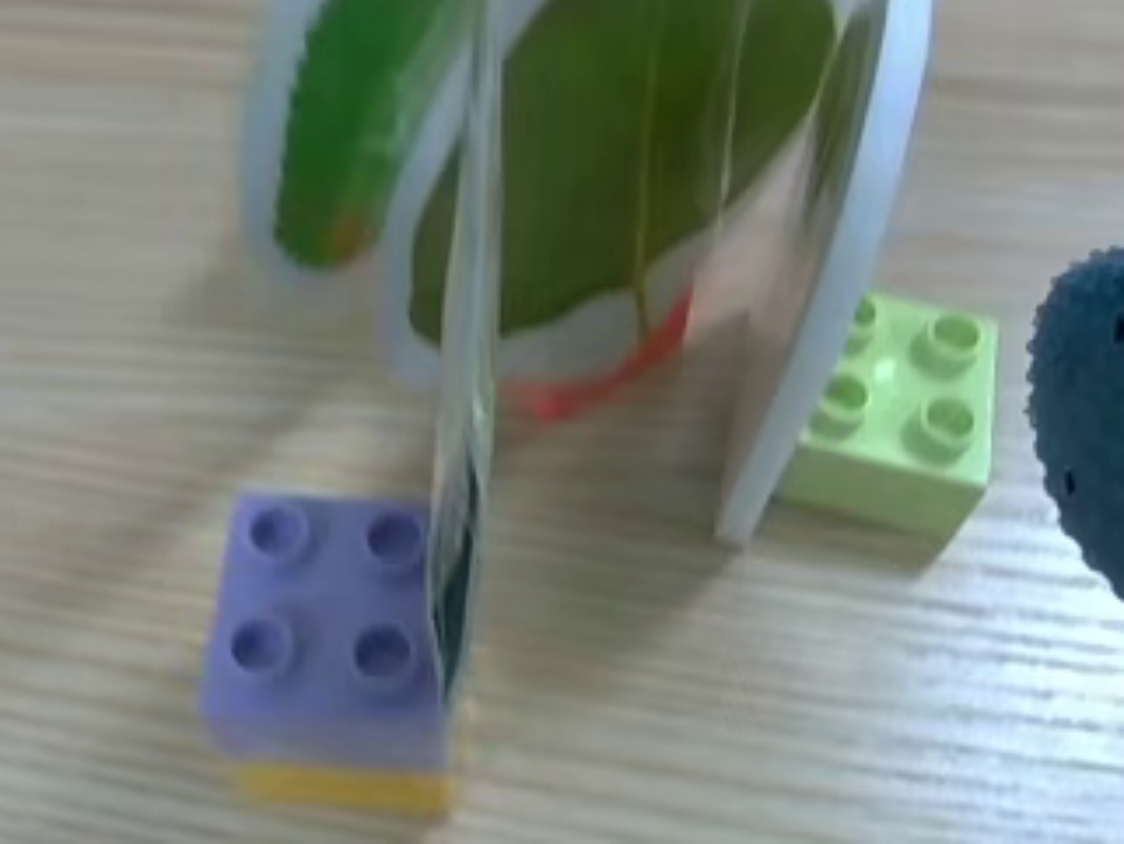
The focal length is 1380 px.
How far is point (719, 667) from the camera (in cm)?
21.5
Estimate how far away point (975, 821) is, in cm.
19.8
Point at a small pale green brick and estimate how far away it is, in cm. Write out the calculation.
Position in the image: (894, 453)
Endpoints: (874, 520), (934, 307)
Apparent size = sqrt((934 - 874)**2 + (520 - 307)**2) = 221 px
Actual size ~ 3.6 cm
Depth = focal length * actual size / apparent size = 1380 * 3.6 / 221 = 22.5 cm
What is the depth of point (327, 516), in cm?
19.5
